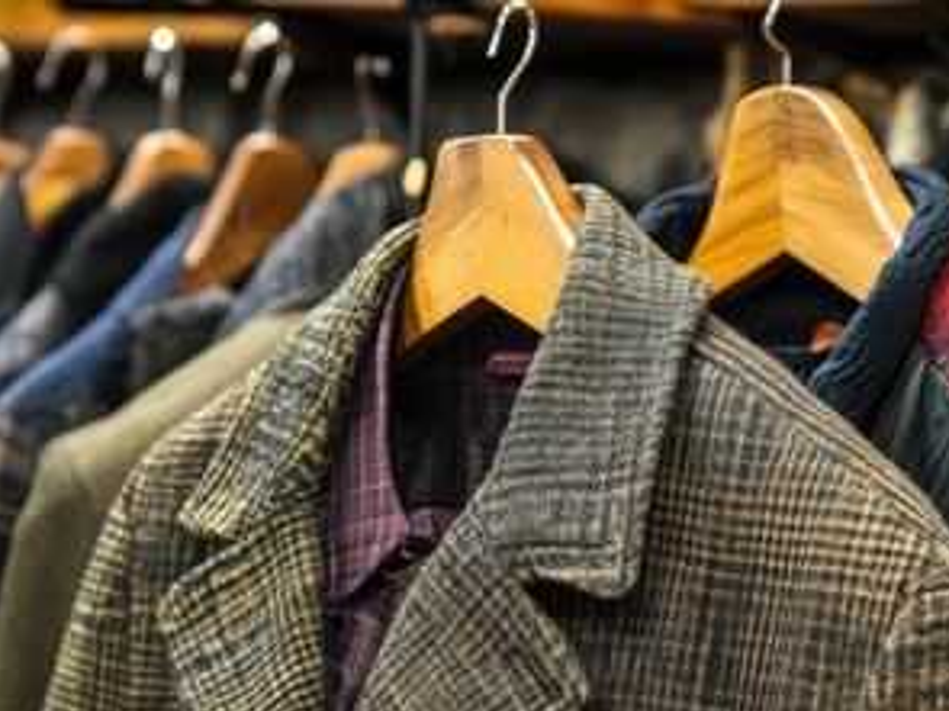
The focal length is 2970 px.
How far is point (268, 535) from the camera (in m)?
1.58
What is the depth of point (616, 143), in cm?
226.0
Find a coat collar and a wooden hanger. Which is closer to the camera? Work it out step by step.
Coat collar: at (548, 426), depth ≈ 148.2 cm
Wooden hanger: at (252, 181), depth ≈ 203.9 cm
Depths: 148.2 < 203.9
Answer: coat collar
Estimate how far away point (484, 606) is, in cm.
148.1
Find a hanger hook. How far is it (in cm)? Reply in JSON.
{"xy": [275, 78], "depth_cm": 216.5}
